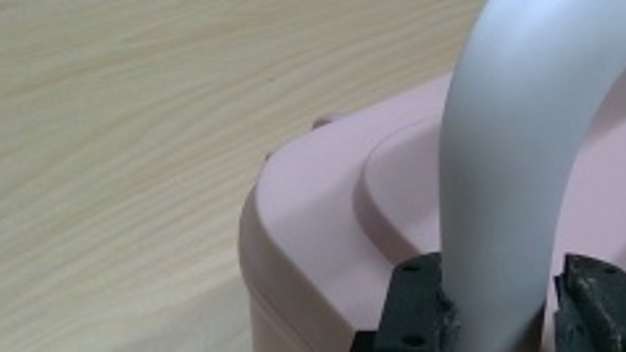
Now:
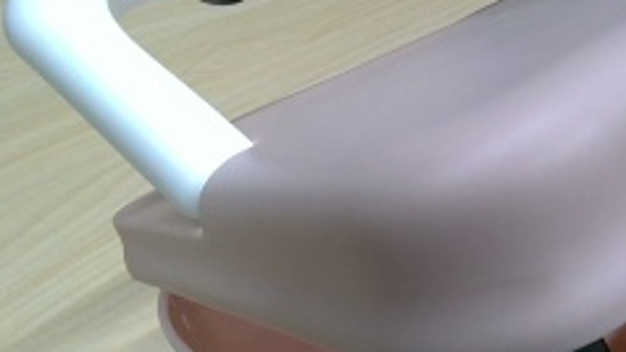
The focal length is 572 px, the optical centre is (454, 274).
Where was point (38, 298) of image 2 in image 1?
[58, 248]
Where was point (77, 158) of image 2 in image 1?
[107, 93]
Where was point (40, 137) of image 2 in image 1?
[66, 65]
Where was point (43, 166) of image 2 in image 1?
[68, 98]
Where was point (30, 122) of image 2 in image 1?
[55, 45]
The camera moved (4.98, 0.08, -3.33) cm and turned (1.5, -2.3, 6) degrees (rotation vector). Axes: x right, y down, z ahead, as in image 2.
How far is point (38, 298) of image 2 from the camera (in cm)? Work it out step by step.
In image 1: (58, 248)
Lens distortion: small
With the camera's turn undone = (58, 248) rotated by (-1.5, 2.3, -6) degrees = (91, 303)
Parallax in x = 91 - 38 = 53 px
Pixels from centre = 91 - 454 = -363 px
Depth = (focal length * move right - pixels from centre * move ahead) / parallax = (572 * 4.98 - (-363) * (-3.33)) / 53 = (2848.56 - 1208.79) / 53 = 1639.77 / 53 = 30.9 cm
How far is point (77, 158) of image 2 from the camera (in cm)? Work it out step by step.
In image 1: (107, 93)
Lens distortion: small
With the camera's turn undone = (107, 93) rotated by (-1.5, 2.3, -6) degrees = (124, 148)
Parallax in x = 124 - 77 = 47 px
Pixels from centre = 124 - 454 = -330 px
Depth = (focal length * move right - pixels from centre * move ahead) / parallax = (572 * 4.98 - (-330) * (-3.33)) / 47 = (2848.56 - 1098.9) / 47 = 1749.66 / 47 = 37.2 cm
